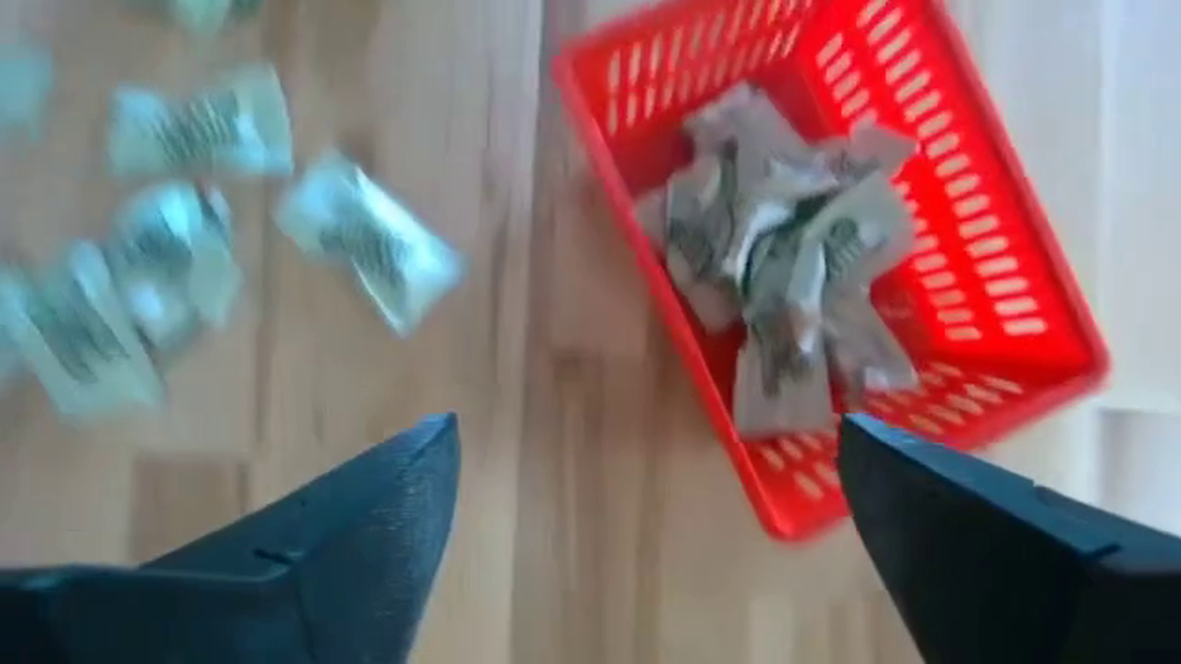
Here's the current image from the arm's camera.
length estimate for the crinkled packet at (x=345, y=222)	63 millimetres
object width the crinkled packet at (x=345, y=222)	28 millimetres
